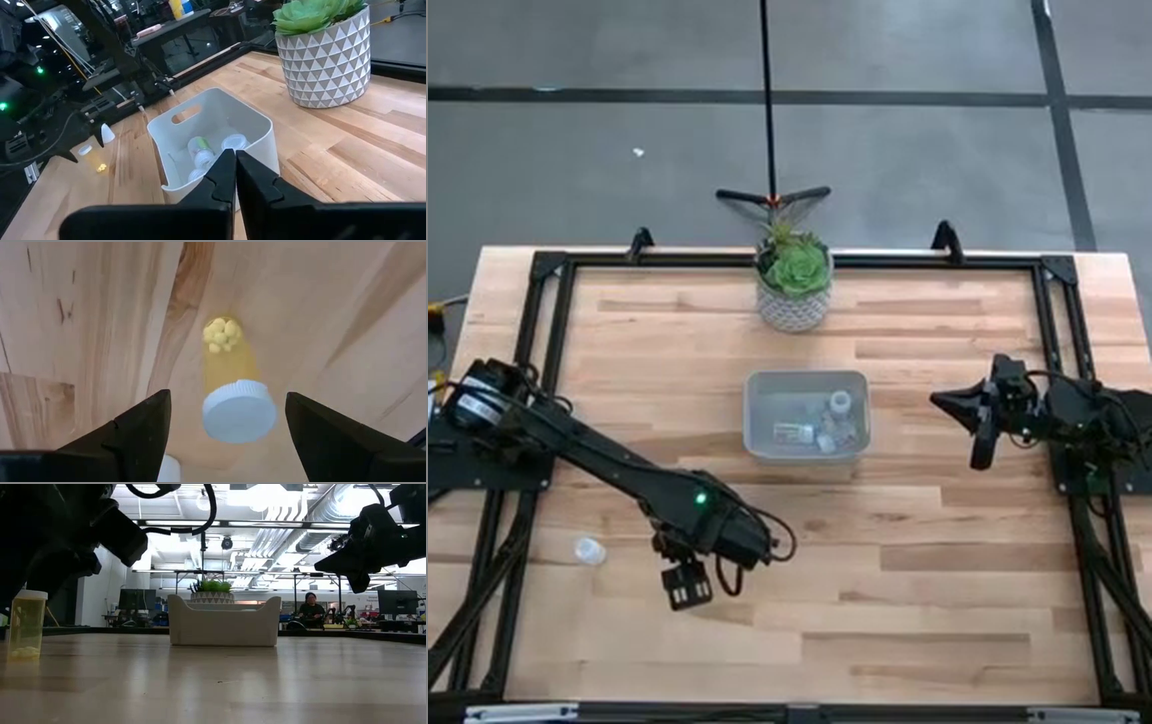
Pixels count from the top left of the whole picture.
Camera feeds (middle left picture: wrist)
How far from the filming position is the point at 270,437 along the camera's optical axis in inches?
7.39

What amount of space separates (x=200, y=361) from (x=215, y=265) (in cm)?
5.3

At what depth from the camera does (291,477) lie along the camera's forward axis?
228mm

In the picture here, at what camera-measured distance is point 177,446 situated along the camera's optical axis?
7.32 inches

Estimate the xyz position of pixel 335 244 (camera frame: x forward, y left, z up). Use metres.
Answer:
(0.109, -0.055, 0.052)

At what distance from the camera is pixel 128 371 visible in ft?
0.461

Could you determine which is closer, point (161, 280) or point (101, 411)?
point (161, 280)

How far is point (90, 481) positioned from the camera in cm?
4.8

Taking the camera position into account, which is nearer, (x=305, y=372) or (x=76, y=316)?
(x=76, y=316)

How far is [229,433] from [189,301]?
0.228ft

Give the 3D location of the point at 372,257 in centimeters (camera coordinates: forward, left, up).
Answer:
(11.4, -7.5, 4.9)

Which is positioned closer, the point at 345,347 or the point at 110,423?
the point at 110,423

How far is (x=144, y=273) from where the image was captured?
10.9 cm

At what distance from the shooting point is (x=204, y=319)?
125mm

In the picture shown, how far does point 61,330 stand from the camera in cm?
12.2

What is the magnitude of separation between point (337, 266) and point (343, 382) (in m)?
0.078

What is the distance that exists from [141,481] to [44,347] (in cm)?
9.6

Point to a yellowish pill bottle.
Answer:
[232, 387]
